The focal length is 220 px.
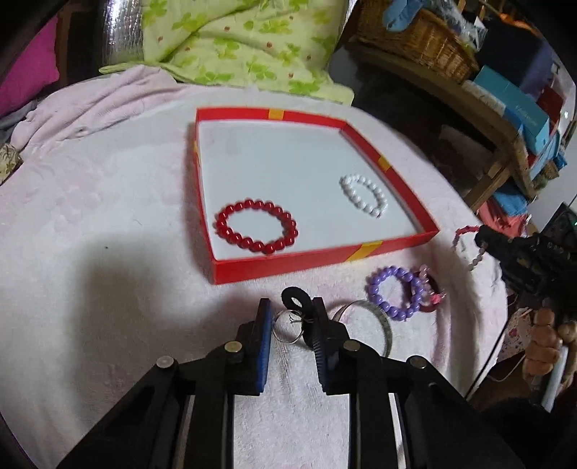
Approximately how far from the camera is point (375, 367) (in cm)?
6.2

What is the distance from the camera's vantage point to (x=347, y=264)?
0.641 ft

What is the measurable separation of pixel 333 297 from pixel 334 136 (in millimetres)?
296

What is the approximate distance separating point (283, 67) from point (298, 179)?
60.6cm

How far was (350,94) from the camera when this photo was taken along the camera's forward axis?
1.907 feet

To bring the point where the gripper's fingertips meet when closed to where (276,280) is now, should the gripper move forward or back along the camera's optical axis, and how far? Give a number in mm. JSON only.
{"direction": "forward", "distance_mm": 39}

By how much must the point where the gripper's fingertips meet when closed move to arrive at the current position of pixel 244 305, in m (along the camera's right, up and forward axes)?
(-0.031, -0.007, 0.023)

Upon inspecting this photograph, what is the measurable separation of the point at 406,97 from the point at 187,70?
0.941 meters

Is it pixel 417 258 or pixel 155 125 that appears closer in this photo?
pixel 417 258

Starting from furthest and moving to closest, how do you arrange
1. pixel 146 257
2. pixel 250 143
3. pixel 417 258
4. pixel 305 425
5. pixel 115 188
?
pixel 250 143 > pixel 417 258 > pixel 115 188 > pixel 146 257 > pixel 305 425

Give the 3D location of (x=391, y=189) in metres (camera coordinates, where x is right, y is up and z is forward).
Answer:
(0.154, 0.086, 0.295)

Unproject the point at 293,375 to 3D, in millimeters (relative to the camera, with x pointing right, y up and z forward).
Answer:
(3, -87, 132)

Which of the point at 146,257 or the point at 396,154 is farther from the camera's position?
the point at 396,154

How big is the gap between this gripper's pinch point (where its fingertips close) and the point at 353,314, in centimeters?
6.9

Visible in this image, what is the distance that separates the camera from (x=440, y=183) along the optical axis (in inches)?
16.75

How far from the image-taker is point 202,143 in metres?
0.246

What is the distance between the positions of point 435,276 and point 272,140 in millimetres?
276

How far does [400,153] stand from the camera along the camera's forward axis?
0.432 meters

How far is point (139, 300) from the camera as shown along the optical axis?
13.3 centimetres

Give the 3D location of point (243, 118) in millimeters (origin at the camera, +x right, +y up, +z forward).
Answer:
(-69, 199, 295)

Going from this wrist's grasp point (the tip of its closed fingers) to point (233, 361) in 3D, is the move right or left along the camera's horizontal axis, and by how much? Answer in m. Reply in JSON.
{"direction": "left", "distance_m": 0.019}

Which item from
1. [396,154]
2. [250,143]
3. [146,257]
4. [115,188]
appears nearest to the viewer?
[146,257]

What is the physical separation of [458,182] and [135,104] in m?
1.022

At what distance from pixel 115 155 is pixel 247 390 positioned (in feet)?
1.014

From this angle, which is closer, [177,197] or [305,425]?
[305,425]

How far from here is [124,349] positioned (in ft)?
0.358

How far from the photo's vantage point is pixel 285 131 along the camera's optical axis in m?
0.309
